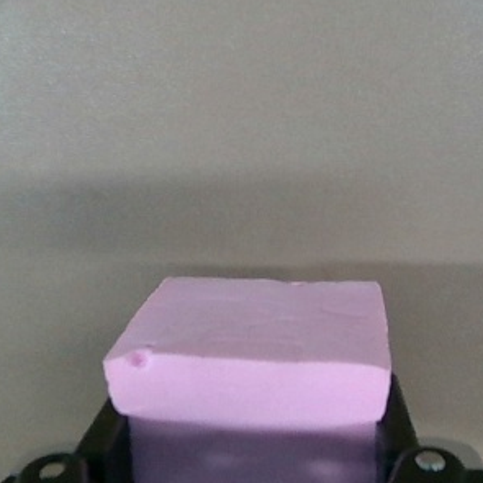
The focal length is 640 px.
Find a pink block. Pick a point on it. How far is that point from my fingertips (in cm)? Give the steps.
Where the fingertips would meet: pixel (258, 401), depth ≈ 16.4 cm
Pink block: pixel (221, 352), depth ≈ 13.0 cm
Forward = object depth − fingertip depth = 13.0 − 16.4 = -3.4 cm
Right of the fingertips ≈ -0.5 cm
Down from the fingertips ≈ -2.2 cm
Straight-line distance = √(forward² + right² + down²) = √((-3.4)² + (-0.5)² + (-2.2)²) = 4.1 cm
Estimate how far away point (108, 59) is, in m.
0.257
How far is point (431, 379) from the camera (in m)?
0.250
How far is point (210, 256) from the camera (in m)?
0.258
